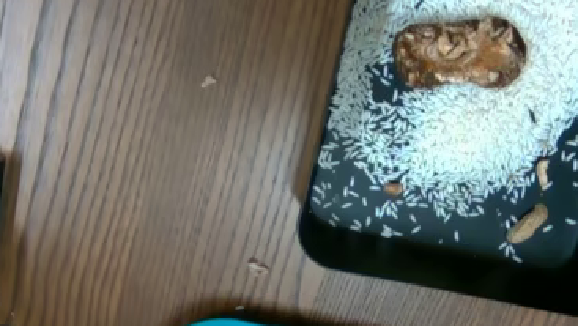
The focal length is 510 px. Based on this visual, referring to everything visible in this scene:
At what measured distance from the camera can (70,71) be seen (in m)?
0.286

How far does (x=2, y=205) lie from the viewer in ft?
0.999

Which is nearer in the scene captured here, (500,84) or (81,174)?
(500,84)

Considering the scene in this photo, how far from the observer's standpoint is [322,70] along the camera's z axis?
0.288 meters

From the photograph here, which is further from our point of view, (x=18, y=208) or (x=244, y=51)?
(x=18, y=208)

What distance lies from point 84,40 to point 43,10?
0.088 feet

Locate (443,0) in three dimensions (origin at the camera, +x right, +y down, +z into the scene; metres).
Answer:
(0.081, -0.086, 0.274)

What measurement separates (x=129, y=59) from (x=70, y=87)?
0.127 feet

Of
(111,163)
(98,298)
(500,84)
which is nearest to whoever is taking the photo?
(500,84)

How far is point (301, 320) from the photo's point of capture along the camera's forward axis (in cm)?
32.7

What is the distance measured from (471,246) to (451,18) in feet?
0.445

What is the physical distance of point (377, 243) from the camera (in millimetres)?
310

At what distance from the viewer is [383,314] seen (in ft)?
1.073

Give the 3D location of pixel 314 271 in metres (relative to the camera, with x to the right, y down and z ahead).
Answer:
(0.015, 0.068, 0.319)

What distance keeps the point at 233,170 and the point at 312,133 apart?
0.168 ft

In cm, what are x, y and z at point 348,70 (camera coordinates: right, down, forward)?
(3.3, -5.1, 28.5)

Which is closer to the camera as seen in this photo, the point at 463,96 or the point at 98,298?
the point at 463,96

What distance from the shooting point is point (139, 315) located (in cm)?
32.5

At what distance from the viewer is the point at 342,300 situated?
0.324m

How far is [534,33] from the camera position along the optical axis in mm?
280

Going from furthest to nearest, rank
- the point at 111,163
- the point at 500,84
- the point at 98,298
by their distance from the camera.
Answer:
the point at 98,298 → the point at 111,163 → the point at 500,84

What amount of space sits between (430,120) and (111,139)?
0.604ft

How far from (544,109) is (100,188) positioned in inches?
10.26
